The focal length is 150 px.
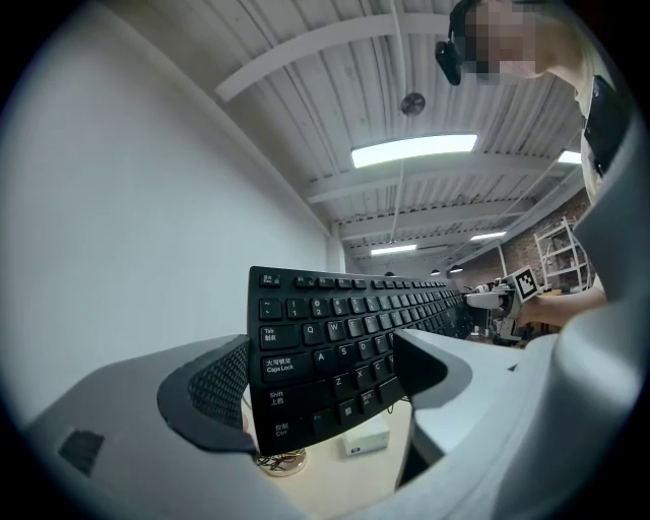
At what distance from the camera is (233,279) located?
1.029 metres

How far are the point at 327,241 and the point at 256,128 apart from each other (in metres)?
2.596

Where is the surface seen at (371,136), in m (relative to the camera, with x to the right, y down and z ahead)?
(0.557, -1.459, 1.505)

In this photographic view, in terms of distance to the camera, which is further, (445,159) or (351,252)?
(351,252)

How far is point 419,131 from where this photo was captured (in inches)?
52.95

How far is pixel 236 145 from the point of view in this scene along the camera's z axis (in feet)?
3.487

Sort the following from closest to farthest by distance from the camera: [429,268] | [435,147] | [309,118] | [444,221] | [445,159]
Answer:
[435,147] → [309,118] → [445,159] → [444,221] → [429,268]

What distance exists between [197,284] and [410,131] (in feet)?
8.275

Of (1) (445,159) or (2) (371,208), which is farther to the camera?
(2) (371,208)

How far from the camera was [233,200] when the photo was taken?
42.14 inches

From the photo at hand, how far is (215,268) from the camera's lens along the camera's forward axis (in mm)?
902

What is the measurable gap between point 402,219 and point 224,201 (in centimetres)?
342.9

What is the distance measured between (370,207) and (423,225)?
1301mm

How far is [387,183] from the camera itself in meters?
1.880

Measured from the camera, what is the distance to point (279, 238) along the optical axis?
1.680 metres

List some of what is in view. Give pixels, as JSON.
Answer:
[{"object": "small white box", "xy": [367, 442]}, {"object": "keyboard", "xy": [334, 345]}]

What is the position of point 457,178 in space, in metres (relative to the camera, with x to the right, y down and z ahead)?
(2.370, -1.433, 2.033)

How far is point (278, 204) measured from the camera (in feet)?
5.614
